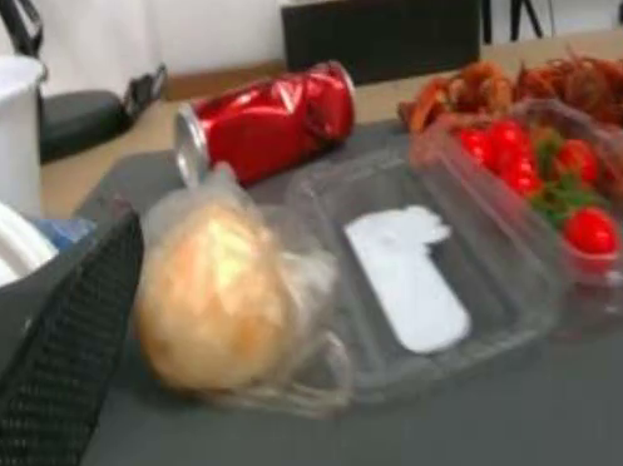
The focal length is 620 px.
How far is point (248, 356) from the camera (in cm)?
26.1
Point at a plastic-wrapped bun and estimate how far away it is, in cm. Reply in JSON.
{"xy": [217, 307], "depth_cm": 26.0}
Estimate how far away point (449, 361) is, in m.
0.26
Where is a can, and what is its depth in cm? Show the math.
Position in the image: (267, 125)
Opposite edges: (176, 157), (352, 100)
Apparent span = √((352 − 176)² + (157 − 100)²) = 185 px
True span ≈ 14.7 cm
Depth = focal length × true span / apparent span = 620 × 14.7 / 185 = 49.3 cm
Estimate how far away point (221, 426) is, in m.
0.26
